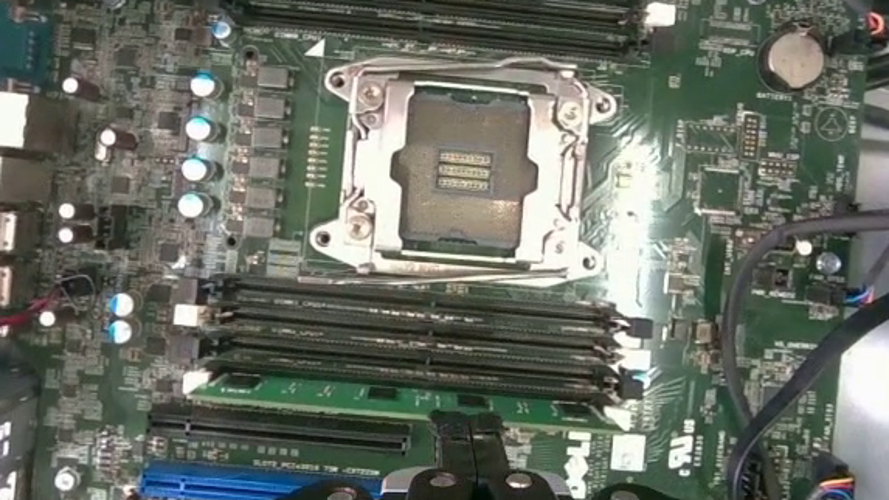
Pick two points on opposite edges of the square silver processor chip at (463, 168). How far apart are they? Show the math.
Real size: about 7.7 cm
Edge pixels: (461, 280), (466, 64)
Size in the image = sqrt((466 - 461)^2 + (280 - 64)^2) = 216 px
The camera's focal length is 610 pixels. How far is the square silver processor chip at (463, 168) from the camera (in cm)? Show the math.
Depth = focal length * real size / size in the image = 610 * 7.7 / 216 = 21.7 cm
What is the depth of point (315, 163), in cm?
21.8
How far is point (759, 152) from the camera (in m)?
0.222
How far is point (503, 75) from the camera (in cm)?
21.7
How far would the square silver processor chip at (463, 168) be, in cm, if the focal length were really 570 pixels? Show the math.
Depth = focal length * real size / size in the image = 570 * 7.7 / 216 = 20.3 cm
